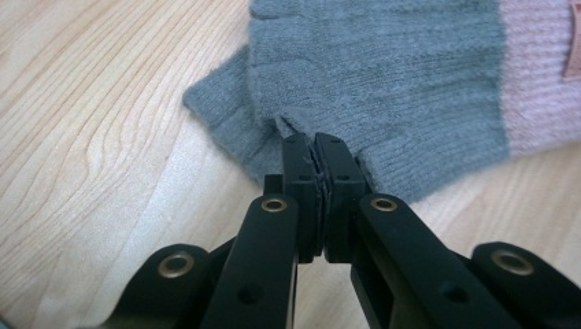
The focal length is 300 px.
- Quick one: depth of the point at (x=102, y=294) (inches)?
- 4.7 inches
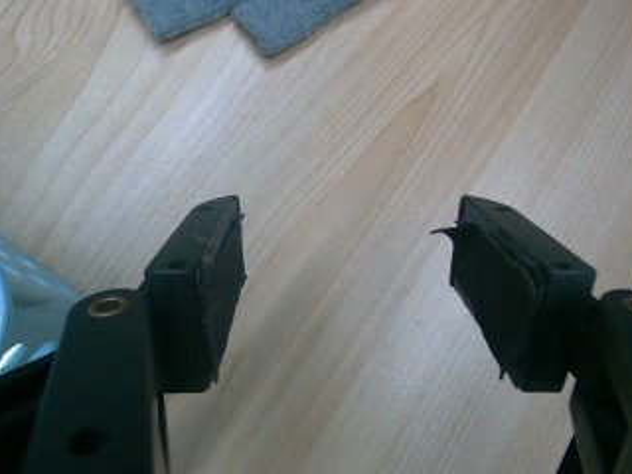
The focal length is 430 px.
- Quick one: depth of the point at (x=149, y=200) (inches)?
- 6.7 inches
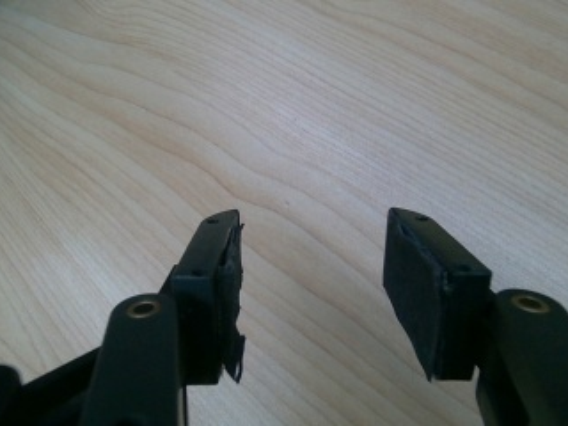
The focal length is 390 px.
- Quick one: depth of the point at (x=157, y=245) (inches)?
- 6.6 inches
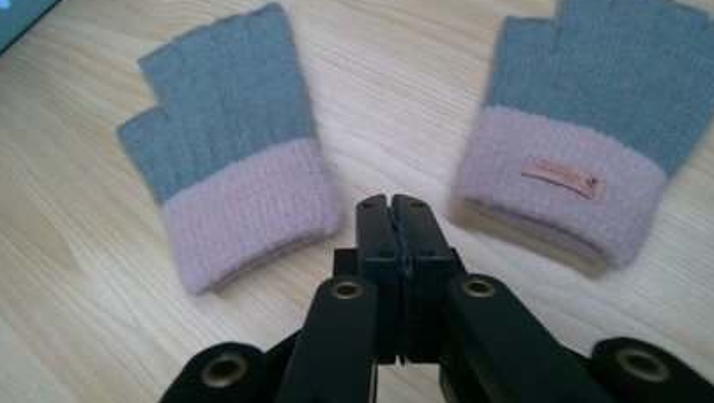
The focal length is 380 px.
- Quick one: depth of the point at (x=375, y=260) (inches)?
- 3.1 inches
